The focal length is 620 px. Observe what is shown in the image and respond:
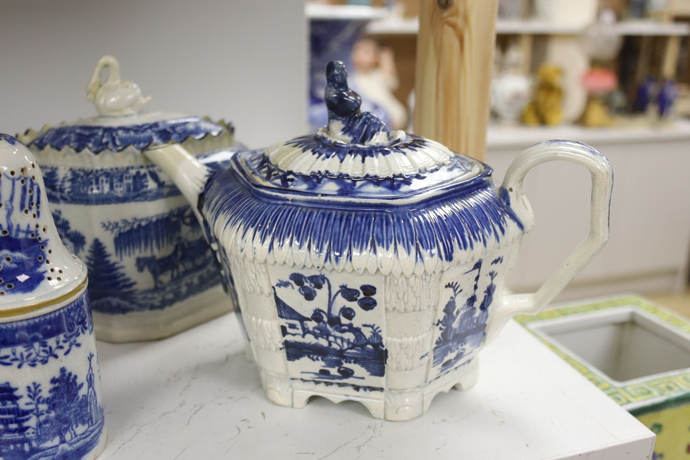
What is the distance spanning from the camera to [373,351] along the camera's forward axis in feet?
2.01

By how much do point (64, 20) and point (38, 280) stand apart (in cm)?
72

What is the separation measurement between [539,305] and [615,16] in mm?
2609

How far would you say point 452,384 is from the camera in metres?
0.69

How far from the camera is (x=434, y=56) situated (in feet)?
2.86

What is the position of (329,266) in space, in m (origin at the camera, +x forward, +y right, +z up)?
(0.56, -0.01, -0.03)

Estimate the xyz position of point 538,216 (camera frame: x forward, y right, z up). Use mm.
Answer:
(2419, 747, 53)

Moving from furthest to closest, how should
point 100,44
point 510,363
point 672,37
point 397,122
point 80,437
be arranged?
point 672,37 > point 397,122 > point 100,44 > point 510,363 > point 80,437

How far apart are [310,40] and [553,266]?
4.50 ft

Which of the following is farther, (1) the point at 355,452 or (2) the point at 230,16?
(2) the point at 230,16

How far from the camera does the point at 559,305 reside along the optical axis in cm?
111

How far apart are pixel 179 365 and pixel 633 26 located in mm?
2594

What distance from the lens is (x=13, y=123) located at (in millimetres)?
1087

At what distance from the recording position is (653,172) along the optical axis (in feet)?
8.50

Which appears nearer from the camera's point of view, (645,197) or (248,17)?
(248,17)

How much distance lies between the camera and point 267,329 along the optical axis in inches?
24.6

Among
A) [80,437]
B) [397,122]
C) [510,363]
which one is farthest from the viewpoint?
[397,122]

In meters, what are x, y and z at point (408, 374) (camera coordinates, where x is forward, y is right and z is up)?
(0.63, 0.06, -0.15)

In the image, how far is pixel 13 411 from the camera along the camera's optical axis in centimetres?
52

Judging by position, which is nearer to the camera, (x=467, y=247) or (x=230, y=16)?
(x=467, y=247)

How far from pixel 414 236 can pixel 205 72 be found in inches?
31.1

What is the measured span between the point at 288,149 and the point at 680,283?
2.70 metres

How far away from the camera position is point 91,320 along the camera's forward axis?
576 mm
